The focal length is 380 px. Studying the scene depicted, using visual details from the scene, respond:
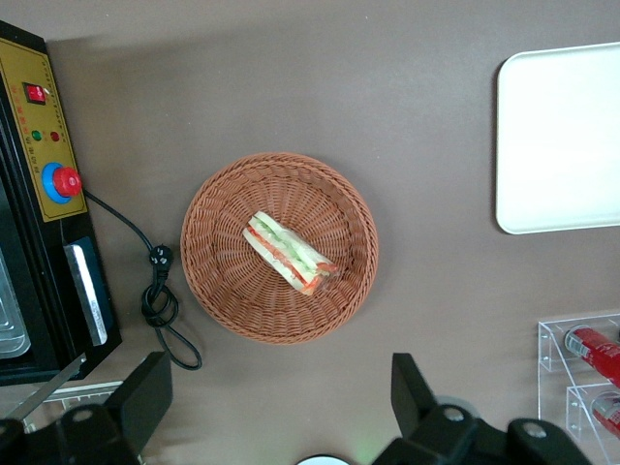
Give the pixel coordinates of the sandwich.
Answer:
[289, 254]

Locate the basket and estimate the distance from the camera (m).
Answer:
(223,252), 0.600 m

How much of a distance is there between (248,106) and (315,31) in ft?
0.469

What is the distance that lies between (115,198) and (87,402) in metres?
0.381

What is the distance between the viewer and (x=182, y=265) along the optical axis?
61.9 centimetres

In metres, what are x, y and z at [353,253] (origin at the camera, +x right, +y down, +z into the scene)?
(0.063, 0.024, 0.587)

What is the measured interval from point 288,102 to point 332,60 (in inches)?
3.44

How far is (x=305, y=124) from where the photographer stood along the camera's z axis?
56.5 centimetres

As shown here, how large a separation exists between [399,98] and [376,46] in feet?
0.265

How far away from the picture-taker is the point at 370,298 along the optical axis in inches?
24.58

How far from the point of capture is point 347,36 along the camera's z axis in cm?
53.7

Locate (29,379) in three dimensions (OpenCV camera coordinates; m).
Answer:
(-0.382, 0.191, 0.505)

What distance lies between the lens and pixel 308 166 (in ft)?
1.708

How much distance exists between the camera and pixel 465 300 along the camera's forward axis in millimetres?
622

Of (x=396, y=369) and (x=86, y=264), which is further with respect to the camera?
(x=86, y=264)

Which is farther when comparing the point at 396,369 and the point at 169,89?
the point at 169,89

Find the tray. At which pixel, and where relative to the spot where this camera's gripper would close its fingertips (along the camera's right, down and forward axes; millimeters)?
(562, 136), offset (385, -204, 394)

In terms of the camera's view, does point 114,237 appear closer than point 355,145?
No

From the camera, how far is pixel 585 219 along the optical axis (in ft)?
1.919

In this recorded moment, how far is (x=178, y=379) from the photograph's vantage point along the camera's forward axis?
66.5 centimetres
